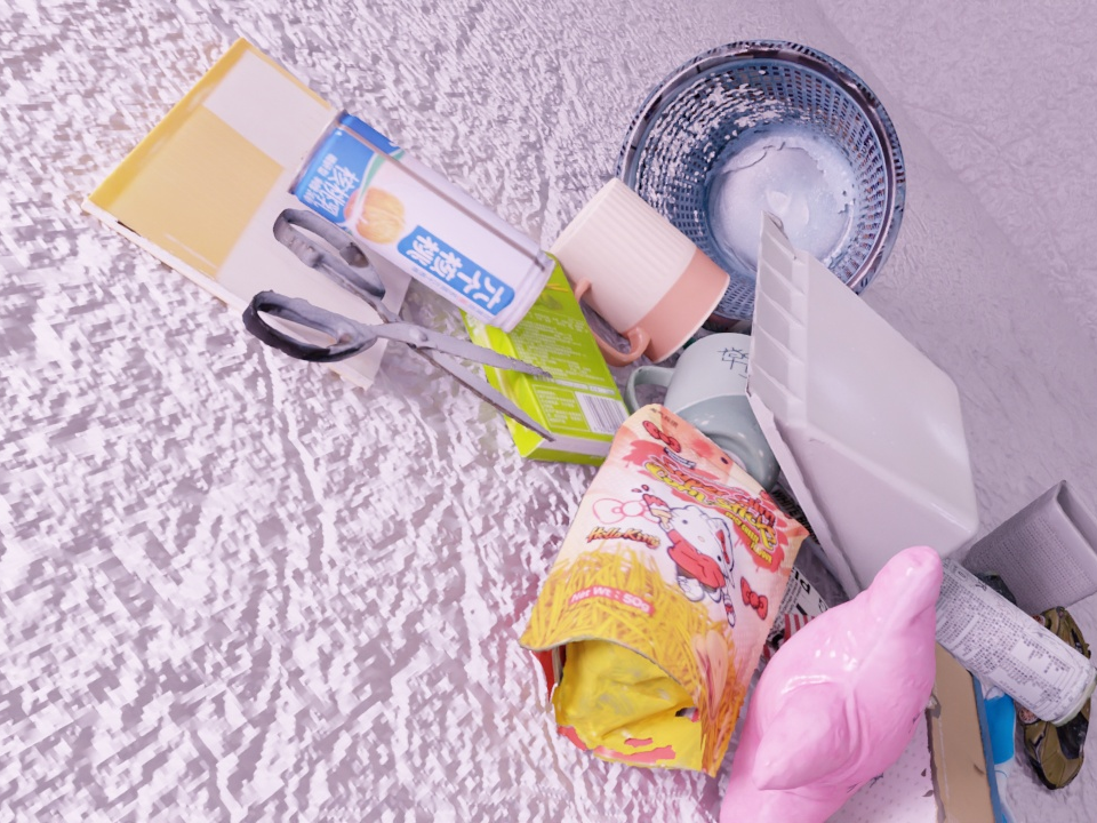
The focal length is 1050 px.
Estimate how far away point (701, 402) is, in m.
0.643
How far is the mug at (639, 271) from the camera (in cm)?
72.6
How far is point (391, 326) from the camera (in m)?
0.519
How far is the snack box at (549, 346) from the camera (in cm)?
63.3
